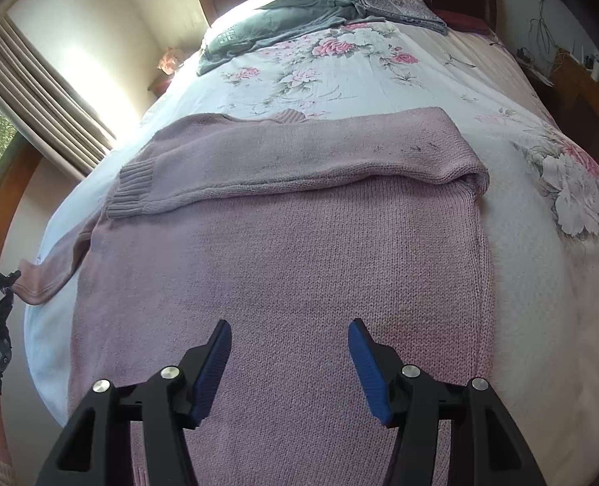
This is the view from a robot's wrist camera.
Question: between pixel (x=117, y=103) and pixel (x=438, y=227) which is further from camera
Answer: pixel (x=117, y=103)

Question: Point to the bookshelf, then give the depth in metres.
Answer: can't see any bookshelf

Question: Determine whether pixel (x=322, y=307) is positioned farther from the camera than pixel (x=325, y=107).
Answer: no

